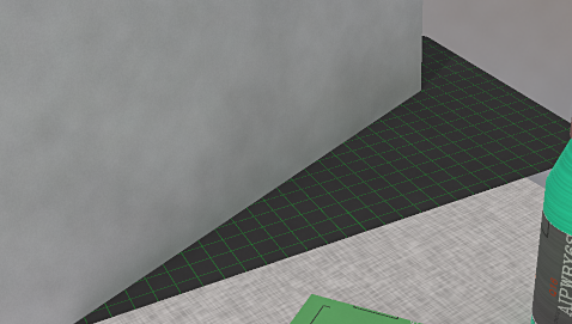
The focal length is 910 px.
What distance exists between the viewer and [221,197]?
52.4 centimetres

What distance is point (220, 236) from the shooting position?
520mm

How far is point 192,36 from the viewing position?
46.6 cm

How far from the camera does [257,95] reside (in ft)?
1.710

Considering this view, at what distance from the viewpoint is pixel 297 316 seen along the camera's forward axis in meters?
0.420
